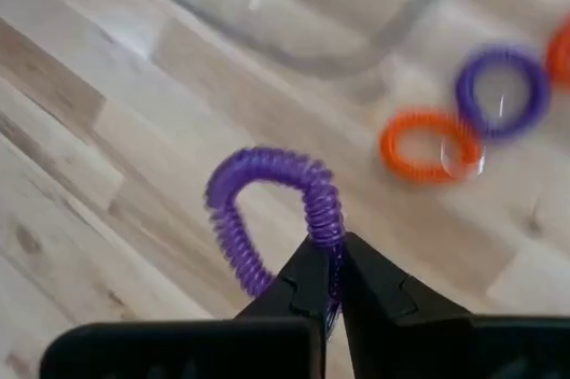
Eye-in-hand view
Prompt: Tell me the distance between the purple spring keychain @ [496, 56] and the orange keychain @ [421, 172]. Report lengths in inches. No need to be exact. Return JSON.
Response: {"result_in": 3}

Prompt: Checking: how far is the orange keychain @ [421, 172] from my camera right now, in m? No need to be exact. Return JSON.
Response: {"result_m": 0.21}

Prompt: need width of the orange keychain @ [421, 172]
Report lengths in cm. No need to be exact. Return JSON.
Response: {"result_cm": 6}

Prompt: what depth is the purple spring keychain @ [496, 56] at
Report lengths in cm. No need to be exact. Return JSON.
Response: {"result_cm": 20}

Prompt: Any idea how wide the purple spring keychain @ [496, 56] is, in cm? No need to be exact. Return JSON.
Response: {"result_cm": 5}

